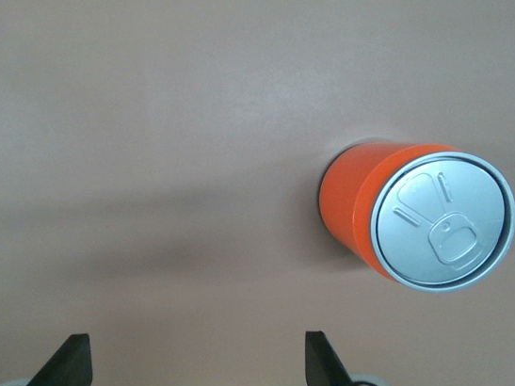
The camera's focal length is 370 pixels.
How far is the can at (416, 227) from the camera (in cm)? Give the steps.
Real size: about 16.8 cm
Edge pixels: (414, 287), (420, 144)
Apparent size = sqrt((420 - 414)^2 + (287 - 144)^2) = 143 px
Depth = focal length * real size / apparent size = 370 * 16.8 / 143 = 43.5 cm
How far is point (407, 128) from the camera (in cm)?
58.3
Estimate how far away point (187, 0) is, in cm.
55.0
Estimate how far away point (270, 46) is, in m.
0.562
